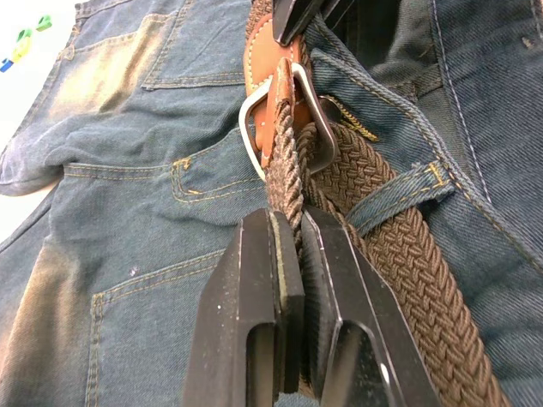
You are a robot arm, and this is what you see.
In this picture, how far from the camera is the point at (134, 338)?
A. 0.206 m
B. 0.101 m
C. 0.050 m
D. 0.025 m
A
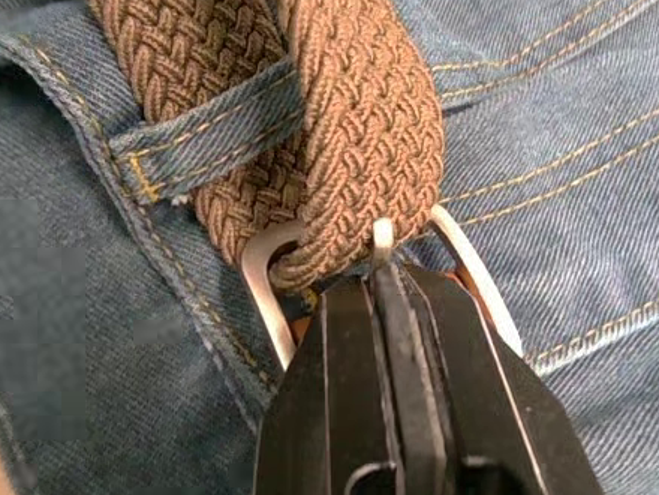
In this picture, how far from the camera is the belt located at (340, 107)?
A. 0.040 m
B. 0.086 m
B
